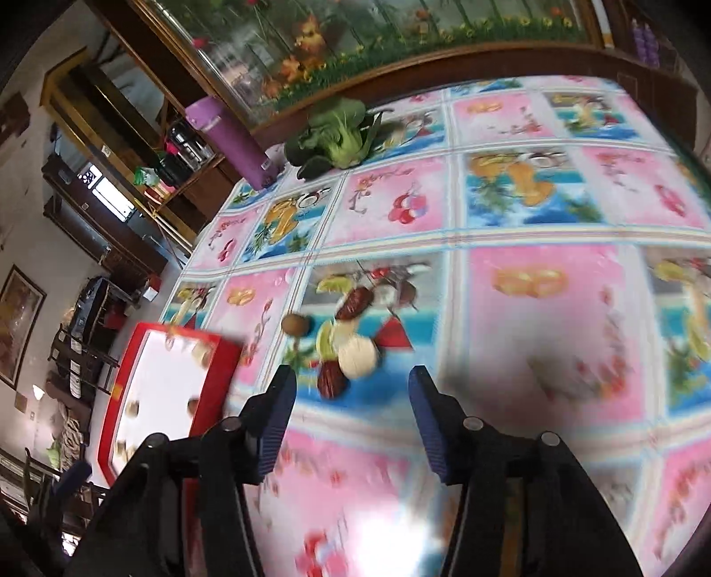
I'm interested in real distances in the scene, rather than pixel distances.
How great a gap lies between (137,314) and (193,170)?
2.46 meters

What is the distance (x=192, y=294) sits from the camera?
373 mm

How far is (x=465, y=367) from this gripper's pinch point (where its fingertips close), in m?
0.07

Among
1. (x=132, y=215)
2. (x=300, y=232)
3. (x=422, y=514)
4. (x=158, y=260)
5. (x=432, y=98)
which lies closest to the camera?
(x=422, y=514)

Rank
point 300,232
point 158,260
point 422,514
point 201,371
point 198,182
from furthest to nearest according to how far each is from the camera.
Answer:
point 158,260 > point 198,182 > point 300,232 > point 201,371 > point 422,514

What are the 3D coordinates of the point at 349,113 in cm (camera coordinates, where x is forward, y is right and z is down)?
(30.0, -0.3, -24.7)

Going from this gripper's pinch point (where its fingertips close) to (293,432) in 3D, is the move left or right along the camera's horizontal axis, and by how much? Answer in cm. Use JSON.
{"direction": "left", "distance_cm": 4.4}

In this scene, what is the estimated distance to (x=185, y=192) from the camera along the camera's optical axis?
4.627 feet

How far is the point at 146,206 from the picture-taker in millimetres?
1571

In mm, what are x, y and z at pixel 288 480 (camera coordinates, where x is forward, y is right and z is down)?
(159, -45, 127)

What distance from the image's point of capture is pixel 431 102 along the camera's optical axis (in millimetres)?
345

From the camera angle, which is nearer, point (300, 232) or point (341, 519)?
point (341, 519)

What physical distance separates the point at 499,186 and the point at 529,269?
98 mm

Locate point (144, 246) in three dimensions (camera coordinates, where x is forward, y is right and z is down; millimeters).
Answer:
(2837, -2777, -720)

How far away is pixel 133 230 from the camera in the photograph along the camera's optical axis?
2804mm

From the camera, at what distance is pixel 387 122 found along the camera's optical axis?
0.38 meters

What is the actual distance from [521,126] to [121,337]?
4.27 meters

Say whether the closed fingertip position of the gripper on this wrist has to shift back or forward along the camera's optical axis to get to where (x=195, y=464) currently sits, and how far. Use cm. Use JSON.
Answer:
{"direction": "back", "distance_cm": 6.8}

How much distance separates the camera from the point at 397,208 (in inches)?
10.04

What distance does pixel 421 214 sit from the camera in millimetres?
235

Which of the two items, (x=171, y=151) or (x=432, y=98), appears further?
(x=171, y=151)

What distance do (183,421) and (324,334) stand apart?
0.618 feet

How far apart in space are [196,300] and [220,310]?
86 mm

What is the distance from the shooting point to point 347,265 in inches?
9.59

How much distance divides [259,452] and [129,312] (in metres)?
4.34

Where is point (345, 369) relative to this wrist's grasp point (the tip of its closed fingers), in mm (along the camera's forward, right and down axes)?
(45, -6, 8)

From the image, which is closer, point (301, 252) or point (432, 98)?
point (301, 252)
